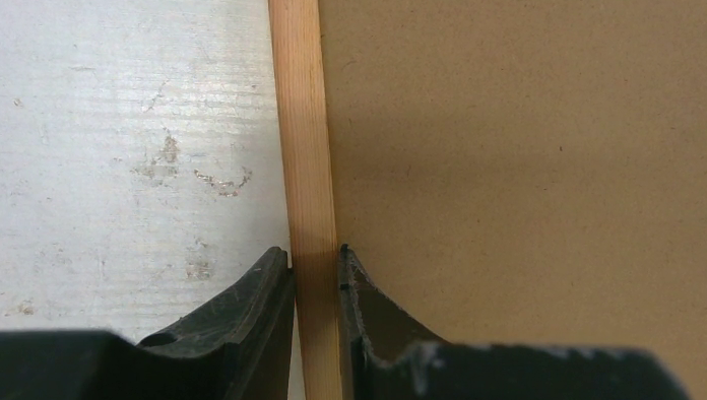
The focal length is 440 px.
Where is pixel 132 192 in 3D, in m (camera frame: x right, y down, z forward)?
(-0.077, -0.003, 0.147)

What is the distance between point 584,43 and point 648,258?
0.273 ft

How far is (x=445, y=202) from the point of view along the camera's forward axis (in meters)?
0.155

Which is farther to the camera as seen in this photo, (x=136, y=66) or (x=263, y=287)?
(x=136, y=66)

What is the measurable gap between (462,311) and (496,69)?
8.5 centimetres

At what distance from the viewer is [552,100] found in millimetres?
156

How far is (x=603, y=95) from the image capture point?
158 mm

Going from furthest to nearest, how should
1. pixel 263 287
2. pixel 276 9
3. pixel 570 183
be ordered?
pixel 570 183 > pixel 276 9 > pixel 263 287

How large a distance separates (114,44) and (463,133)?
12.1 centimetres

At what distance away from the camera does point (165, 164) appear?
148 mm

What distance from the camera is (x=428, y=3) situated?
14.5 cm

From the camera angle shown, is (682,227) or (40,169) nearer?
(40,169)

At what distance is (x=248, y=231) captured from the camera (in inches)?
6.10

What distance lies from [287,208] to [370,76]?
0.051 metres

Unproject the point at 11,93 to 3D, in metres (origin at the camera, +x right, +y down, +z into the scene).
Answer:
(-0.113, -0.035, 0.138)

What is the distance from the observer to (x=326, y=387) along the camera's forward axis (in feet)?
0.149

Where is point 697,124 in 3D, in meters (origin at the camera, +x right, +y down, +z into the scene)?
(0.124, -0.027, 0.165)

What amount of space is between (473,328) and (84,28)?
169mm

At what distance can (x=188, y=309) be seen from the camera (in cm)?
15.5

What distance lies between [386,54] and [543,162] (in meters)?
0.067

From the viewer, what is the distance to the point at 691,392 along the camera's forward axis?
7.09 inches

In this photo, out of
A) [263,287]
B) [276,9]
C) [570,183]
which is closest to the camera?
[263,287]
